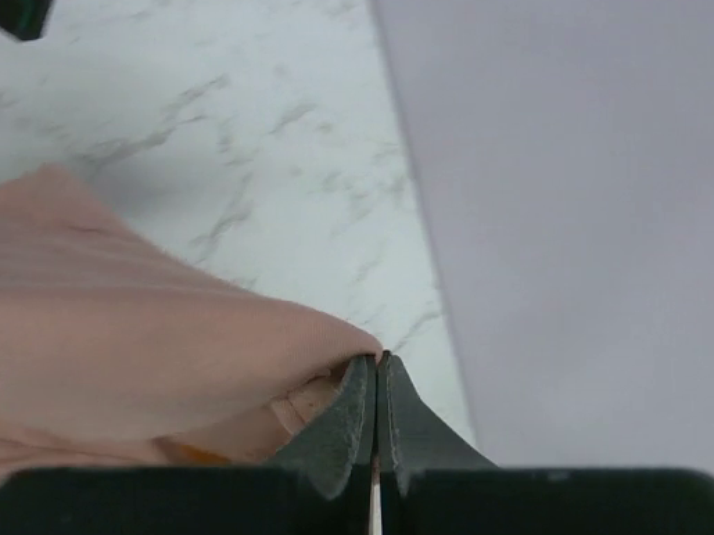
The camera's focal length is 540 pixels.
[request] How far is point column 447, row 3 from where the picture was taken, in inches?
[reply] 24.1
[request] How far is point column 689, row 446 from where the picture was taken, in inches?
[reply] 18.8
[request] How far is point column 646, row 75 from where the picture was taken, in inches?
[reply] 18.2
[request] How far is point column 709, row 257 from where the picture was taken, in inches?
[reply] 17.5
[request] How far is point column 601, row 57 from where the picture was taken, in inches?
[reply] 19.3
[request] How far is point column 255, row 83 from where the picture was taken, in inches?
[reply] 22.4
